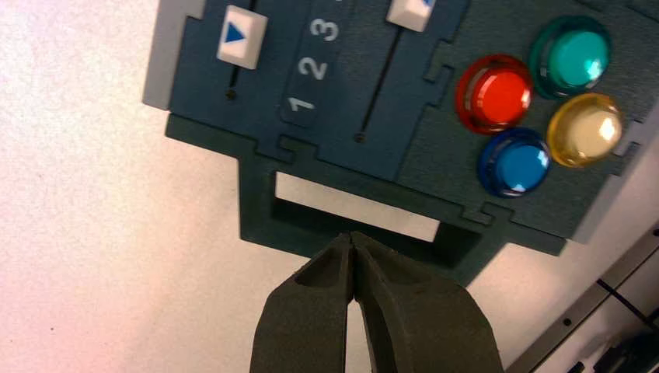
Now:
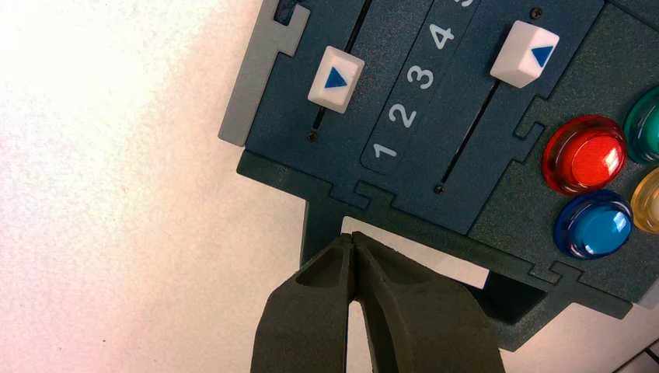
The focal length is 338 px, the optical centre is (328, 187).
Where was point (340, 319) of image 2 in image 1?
on the gripper
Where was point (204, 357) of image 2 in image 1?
[150, 340]
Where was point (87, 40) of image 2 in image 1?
out of view
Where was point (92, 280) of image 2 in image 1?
[24, 276]
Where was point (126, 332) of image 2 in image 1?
[69, 324]
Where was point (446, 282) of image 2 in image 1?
on the gripper
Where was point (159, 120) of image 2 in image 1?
[54, 110]
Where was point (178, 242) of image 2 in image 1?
[99, 228]
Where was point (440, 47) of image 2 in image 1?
out of view
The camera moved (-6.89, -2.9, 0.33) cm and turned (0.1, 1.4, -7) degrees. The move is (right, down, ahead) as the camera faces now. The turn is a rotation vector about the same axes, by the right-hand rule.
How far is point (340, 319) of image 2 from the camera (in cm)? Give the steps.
Same point in image 1: it moves with the camera, so can't triangulate
Estimated depth ≈ 7.3 cm
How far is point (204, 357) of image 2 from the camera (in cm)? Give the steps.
Same point in image 1: (150, 340)
Lens distortion: small
With the camera's turn undone = (150, 340) rotated by (-0.1, -1.4, 7) degrees = (121, 319)
Disparity in x = 121 - 204 = -83 px
Pixels from centre = 121 - 328 = -207 px
Depth = (focal length × move right - pixels from centre × move ahead) / disparity = (338 × (-6.89) - (-207) × 0.33) / (-83) = (-2328.82 - (-68.31)) / (-83) = -2260.51 / (-83) = 27.2 cm
